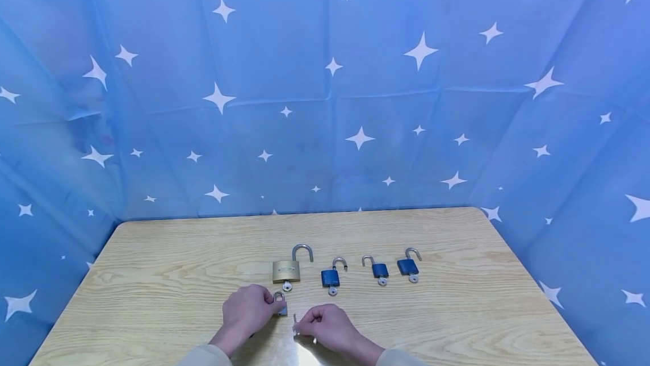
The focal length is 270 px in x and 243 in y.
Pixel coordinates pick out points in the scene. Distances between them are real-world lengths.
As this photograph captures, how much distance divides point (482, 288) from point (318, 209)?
0.415 meters

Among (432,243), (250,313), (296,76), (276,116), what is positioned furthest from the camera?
(432,243)

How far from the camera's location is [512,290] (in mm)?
587

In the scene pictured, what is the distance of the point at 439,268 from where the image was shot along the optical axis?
0.614 meters

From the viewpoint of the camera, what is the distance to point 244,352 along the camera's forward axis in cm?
46.7

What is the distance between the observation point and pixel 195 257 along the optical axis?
2.020ft

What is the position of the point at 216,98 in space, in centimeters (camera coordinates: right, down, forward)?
(-20.3, -17.5, 49.2)

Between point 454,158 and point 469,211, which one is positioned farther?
point 469,211

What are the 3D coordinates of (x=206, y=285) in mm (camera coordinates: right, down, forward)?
(-260, 247, 563)

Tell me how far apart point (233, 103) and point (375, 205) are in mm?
458

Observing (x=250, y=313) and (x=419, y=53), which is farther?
(x=419, y=53)

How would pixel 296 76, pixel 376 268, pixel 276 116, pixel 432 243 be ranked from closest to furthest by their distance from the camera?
pixel 296 76
pixel 276 116
pixel 376 268
pixel 432 243

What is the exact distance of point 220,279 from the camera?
0.576 meters

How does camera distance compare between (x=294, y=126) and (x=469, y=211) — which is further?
(x=469, y=211)

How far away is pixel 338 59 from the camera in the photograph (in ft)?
1.575

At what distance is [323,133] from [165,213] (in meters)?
0.484

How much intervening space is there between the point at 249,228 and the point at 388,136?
427 millimetres

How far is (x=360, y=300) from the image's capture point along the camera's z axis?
55.1cm

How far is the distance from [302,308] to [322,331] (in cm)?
11.4

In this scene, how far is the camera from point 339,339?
40.3cm

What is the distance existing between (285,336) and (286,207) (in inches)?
13.19

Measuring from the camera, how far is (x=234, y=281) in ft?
1.887

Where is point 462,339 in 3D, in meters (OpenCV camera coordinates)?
(0.252, 0.319, 0.505)
